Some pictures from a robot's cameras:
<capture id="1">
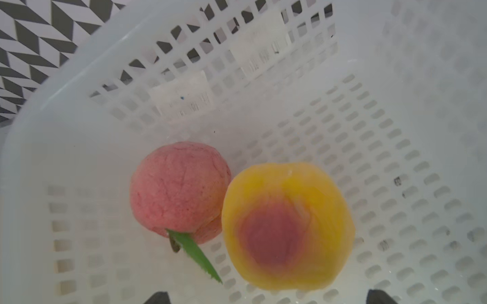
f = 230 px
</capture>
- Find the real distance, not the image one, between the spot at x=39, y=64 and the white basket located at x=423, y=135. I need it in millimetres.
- 399 millimetres.
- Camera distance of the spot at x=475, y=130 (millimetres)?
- 143 millimetres.
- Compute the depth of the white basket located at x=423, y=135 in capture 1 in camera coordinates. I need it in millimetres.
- 164 millimetres.
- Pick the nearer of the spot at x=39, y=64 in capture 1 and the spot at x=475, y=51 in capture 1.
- The spot at x=475, y=51 in capture 1.
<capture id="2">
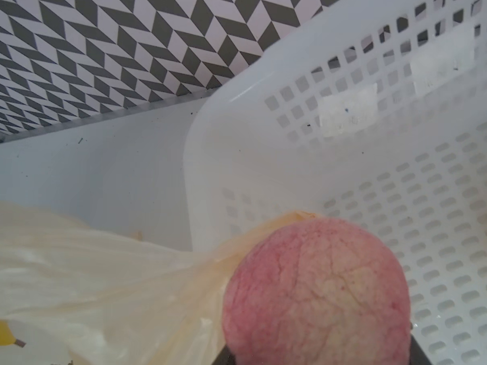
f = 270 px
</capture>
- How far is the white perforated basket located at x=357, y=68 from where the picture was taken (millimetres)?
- 155 millimetres.
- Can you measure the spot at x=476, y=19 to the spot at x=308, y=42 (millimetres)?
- 100 millimetres.
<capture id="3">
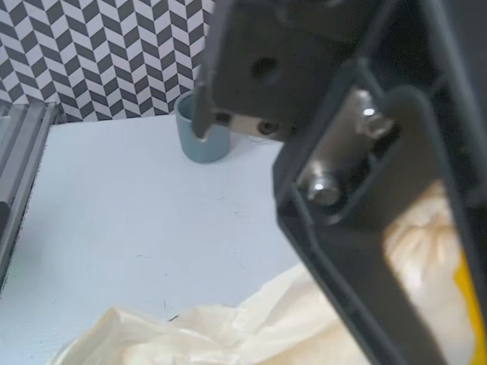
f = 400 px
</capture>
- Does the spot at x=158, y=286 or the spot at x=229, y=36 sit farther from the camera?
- The spot at x=158, y=286.
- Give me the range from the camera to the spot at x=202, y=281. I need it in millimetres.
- 452 millimetres.
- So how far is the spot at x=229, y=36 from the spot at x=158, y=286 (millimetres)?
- 408 millimetres.
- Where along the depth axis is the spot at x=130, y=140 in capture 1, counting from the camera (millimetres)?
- 175 millimetres.
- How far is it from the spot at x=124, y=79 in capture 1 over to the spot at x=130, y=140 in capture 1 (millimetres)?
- 43 millimetres.
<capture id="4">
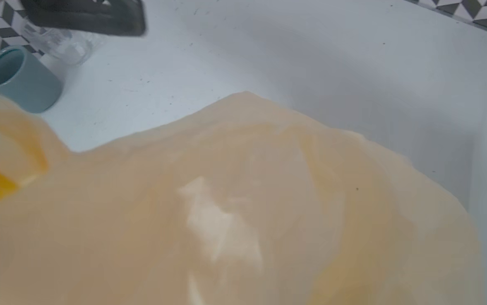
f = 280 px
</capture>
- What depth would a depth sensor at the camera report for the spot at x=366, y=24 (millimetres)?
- 425 millimetres.
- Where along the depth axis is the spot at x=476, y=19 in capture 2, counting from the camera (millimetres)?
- 135 millimetres.
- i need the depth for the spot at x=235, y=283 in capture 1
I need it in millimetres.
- 171 millimetres.
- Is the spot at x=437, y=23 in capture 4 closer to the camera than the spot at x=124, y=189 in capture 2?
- No.
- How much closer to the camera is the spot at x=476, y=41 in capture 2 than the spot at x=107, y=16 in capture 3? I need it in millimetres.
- 428 millimetres.
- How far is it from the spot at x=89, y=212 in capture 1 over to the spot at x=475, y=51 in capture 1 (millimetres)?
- 247 millimetres.
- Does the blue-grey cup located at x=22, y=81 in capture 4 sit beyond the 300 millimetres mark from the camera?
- Yes.
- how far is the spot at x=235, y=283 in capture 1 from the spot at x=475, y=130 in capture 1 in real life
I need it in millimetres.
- 190 millimetres.
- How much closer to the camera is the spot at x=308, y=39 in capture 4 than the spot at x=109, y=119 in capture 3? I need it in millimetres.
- 263 millimetres.
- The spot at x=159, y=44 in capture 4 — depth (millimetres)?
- 452 millimetres.
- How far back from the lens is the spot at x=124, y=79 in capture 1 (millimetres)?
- 155 millimetres.
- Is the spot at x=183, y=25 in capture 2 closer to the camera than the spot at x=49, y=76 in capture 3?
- Yes.
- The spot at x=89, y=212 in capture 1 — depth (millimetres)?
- 146 millimetres.
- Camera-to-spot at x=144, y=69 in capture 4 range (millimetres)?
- 433 millimetres.
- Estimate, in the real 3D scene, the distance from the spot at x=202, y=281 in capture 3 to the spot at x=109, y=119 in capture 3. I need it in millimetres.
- 366 millimetres.
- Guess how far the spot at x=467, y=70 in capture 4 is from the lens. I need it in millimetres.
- 380 millimetres.
